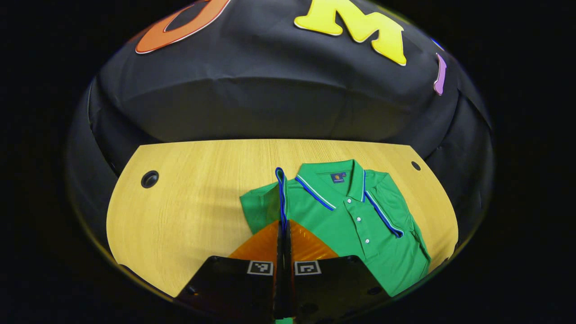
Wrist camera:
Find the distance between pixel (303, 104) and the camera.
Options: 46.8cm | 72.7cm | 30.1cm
30.1cm
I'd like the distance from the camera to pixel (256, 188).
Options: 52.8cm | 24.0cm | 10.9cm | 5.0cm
24.0cm
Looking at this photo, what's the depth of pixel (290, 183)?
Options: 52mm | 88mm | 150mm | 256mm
256mm
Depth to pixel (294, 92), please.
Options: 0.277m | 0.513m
0.277m
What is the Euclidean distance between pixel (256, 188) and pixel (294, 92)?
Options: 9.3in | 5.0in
9.3in
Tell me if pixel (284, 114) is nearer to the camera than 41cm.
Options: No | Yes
Yes
